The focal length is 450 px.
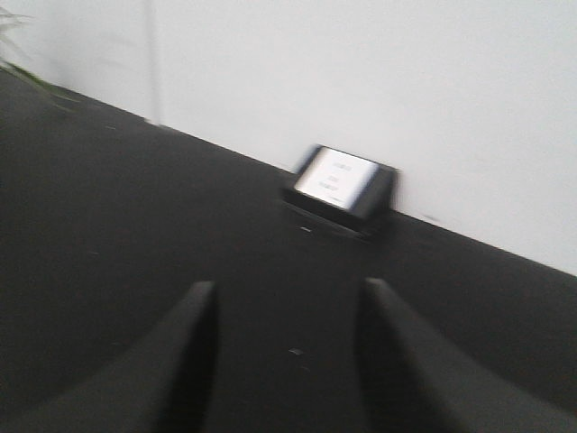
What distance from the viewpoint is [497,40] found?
49.4 cm

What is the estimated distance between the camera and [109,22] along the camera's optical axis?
0.95m

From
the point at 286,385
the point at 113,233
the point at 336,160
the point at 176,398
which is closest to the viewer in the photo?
the point at 176,398

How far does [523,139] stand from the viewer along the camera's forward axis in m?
0.52

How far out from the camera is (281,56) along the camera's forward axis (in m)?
0.69

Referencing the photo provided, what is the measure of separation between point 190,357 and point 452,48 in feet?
1.74

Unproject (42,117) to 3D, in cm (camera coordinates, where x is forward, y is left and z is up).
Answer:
(96.9, 54.2, 18.3)

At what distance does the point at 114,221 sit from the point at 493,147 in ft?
1.67

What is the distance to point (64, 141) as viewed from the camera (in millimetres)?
862

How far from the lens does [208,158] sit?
0.81m

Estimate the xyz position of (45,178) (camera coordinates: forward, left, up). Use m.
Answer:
(0.728, 0.403, 0.038)

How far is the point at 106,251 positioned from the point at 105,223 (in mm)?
71

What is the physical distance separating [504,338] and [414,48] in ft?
1.15

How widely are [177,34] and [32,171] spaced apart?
0.35 metres

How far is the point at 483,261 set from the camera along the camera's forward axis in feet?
1.84

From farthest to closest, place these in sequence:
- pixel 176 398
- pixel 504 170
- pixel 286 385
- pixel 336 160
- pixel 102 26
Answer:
pixel 102 26 → pixel 336 160 → pixel 504 170 → pixel 286 385 → pixel 176 398

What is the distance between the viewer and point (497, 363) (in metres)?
0.42

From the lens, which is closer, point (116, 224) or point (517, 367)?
point (517, 367)

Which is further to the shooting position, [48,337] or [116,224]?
[116,224]

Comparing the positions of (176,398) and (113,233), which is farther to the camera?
(113,233)

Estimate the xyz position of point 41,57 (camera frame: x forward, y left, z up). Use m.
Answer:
(1.196, 0.672, 0.389)

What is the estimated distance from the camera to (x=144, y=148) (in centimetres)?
84.5

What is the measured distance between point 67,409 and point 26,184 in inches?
29.70
